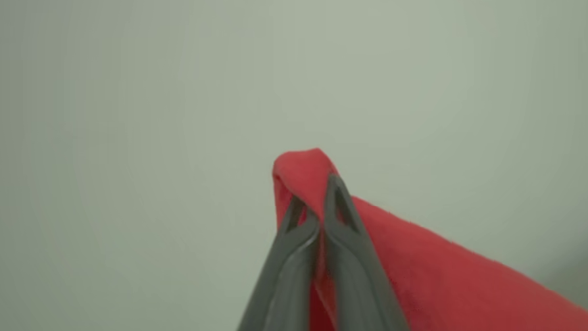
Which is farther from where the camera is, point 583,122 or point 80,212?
point 583,122

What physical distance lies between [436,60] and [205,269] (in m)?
0.66

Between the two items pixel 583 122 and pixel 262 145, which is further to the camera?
pixel 583 122

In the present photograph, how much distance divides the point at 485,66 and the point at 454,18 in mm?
140

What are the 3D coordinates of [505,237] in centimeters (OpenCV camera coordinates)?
(50.9, 17.7, 74.4)

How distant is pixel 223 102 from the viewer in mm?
631

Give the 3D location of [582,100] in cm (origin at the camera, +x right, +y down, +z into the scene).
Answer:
(77.8, -17.3, 77.5)

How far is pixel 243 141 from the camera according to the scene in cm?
63.9

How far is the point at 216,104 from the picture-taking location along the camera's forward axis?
2.063 feet

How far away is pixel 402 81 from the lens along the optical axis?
68.8 centimetres

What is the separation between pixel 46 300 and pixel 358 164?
24.03 inches

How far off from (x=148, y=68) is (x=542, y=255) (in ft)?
3.27

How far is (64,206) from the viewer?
23.35 inches

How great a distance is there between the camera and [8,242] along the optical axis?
1.903ft

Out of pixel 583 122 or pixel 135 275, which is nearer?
pixel 135 275

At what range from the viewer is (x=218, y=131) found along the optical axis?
0.63 m

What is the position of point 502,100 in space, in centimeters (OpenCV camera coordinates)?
(50.9, -15.7, 73.0)

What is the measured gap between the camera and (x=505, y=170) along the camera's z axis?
73.7 centimetres

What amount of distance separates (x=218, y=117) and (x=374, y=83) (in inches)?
13.11

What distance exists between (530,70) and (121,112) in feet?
3.06

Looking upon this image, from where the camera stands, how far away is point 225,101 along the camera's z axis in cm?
63.2
